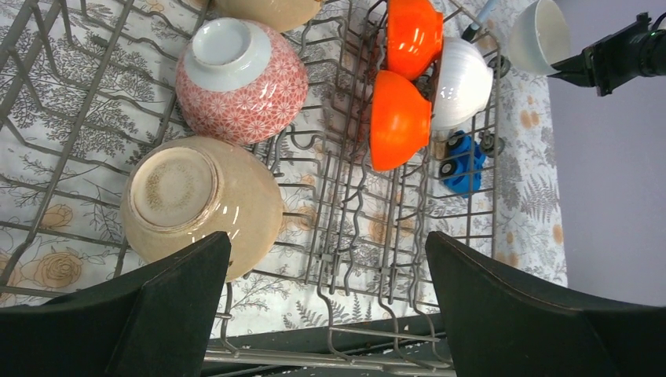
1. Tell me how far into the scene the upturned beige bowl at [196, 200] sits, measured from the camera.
Approximately 21.2 cm.
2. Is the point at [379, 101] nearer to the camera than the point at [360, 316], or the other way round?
The point at [379, 101], by the look of it.
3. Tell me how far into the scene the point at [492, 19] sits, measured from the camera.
Around 65.1 cm.
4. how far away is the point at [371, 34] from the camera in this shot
It's roughly 45.9 cm from the lens.
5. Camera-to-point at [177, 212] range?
Roughly 21.0 cm.
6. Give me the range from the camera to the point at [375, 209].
It's roughly 42.2 cm from the lens.
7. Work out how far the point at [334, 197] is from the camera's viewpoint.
38.1 cm, roughly.
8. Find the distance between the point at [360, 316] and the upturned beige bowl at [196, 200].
About 25.3 cm.
